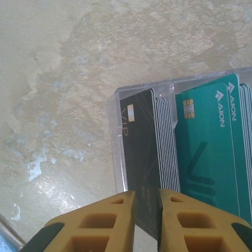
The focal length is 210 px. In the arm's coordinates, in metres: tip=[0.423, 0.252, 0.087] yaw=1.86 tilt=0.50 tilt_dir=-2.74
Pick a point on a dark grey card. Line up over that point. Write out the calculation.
Dark grey card: at (139, 147)
Where the gripper would land: (149, 188)
Gap right in the picture: about -0.006 m
Gap up in the picture: about 0.022 m
Picture right, in the arm's axes = (cos(yaw), sin(yaw)) = (cos(1.86), sin(1.86)) = (-0.285, 0.958)
Picture up, in the arm's axes = (-sin(yaw), cos(yaw)) = (-0.958, -0.285)
Move = gap right * picture right + gap up * picture up = -0.006 * (-0.285, 0.958) + 0.022 * (-0.958, -0.285) = (-0.019, -0.012) m
Goal = tip + move = (0.423, 0.252) + (-0.019, -0.012) = (0.404, 0.240) m
Distance to move = sqrt((-0.019)^2 + (-0.012)^2) = 0.022 m
Lined up to begin with (within 0.02 m)? 0.022 >= 0.02, so no
